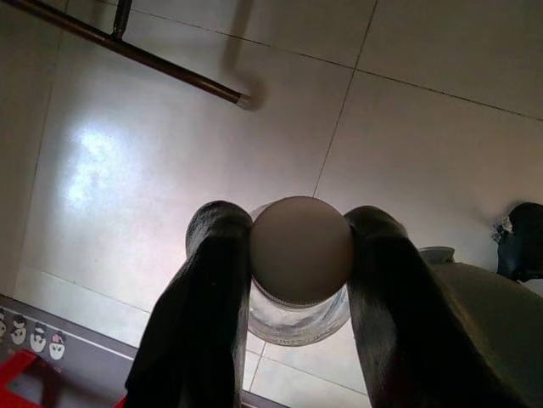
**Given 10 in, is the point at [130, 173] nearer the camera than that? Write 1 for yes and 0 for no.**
0

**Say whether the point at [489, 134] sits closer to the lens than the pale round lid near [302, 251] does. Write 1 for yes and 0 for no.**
0

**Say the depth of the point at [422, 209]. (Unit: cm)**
63.1 cm

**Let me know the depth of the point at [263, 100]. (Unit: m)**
0.672 m

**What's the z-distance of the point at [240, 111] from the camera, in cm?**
68.4 cm

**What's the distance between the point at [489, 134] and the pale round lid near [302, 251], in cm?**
64.7 cm

